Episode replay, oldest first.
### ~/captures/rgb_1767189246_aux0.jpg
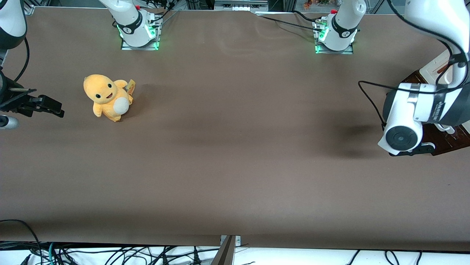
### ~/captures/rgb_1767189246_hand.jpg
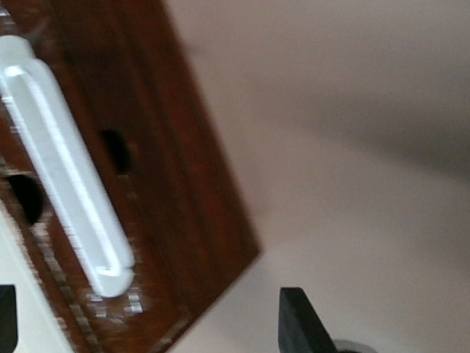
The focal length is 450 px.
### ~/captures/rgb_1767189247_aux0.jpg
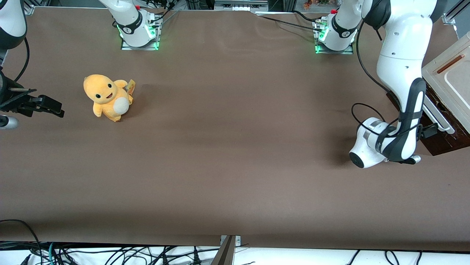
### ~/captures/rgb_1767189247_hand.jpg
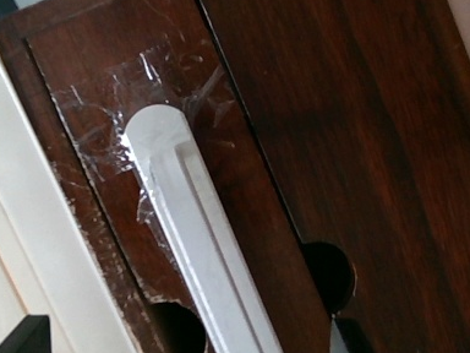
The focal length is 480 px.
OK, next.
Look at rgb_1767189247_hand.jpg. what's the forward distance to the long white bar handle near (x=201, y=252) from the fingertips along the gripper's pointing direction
4.2 cm.

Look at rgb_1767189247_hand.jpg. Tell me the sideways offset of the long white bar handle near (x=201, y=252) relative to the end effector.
Right by 0.3 cm.

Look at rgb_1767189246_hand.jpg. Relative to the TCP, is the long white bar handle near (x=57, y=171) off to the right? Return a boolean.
False

